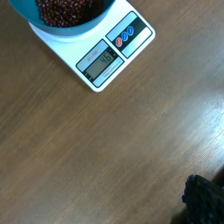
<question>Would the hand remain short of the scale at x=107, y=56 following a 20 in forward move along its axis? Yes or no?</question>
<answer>no</answer>
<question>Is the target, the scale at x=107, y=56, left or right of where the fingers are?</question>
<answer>Hmm, right.</answer>
